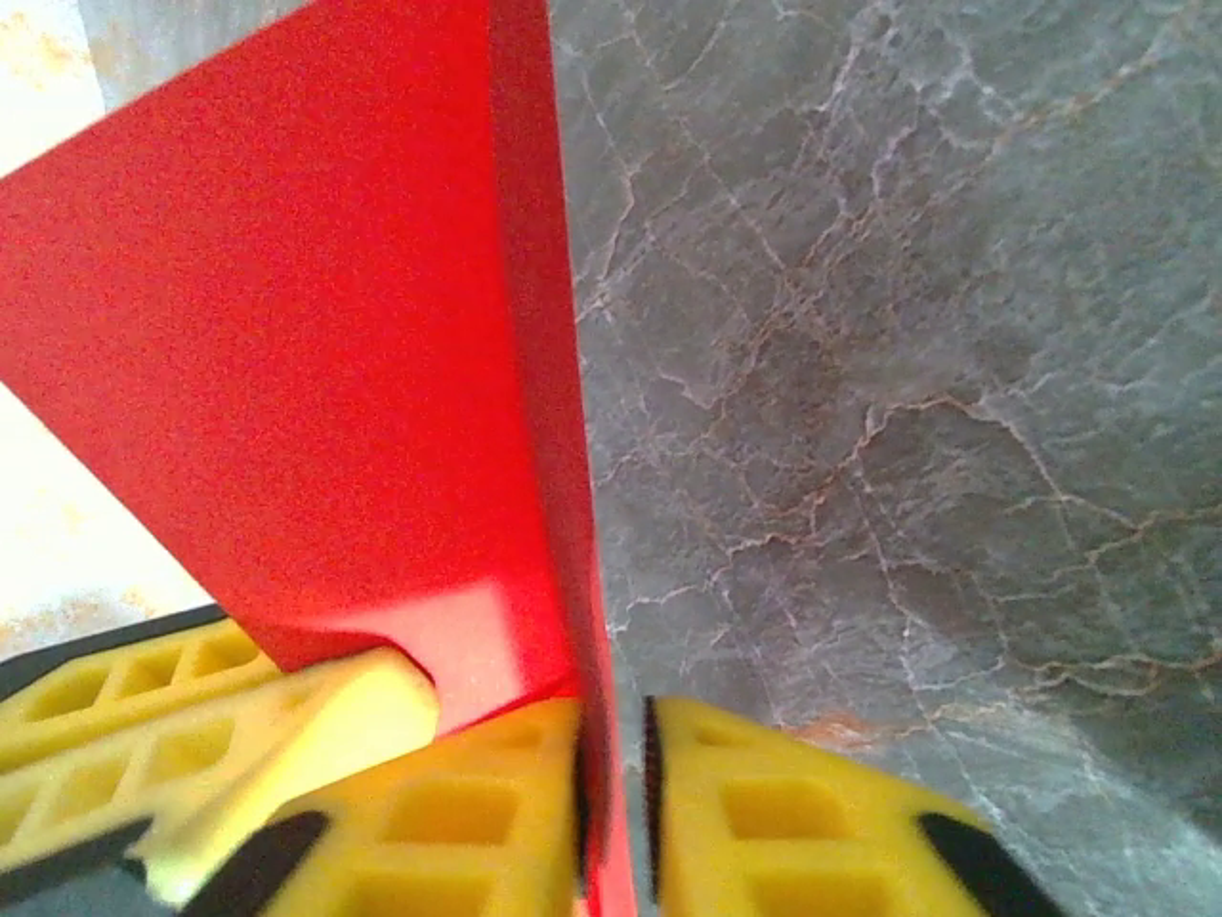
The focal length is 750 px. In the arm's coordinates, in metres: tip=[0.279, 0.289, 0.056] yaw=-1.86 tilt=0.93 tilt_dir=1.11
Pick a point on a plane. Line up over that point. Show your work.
Plane: pixel (327, 325)
Spot straight below the gripper: (818, 632)
Gap right in the picture ≈ -0.031 m
Gap up in the picture ≈ 0.049 m
Picture right, in the arm's axes = (cos(yaw), sin(yaw)) = (cos(-1.86), sin(-1.86)) = (-0.285, -0.958)
Picture up, in the arm's axes = (-sin(yaw), cos(yaw)) = (0.958, -0.285)
Move = gap right × picture right + gap up × picture up = -0.031 × (-0.285, -0.958) + 0.049 × (0.958, -0.285) = (0.056, 0.016) m
New position = tip + move = (0.279, 0.289) + (0.056, 0.016) = (0.335, 0.305) m
Length of the move = √(0.056² + 0.016²) = 0.058 m
Lined up to begin with (within 0.02 m)? 0.058 ≥ 0.02, so no
